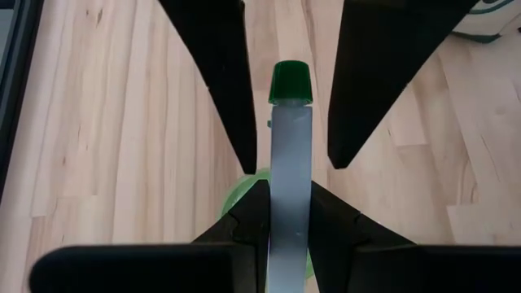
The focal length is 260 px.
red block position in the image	No red block in this image
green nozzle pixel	(290, 83)
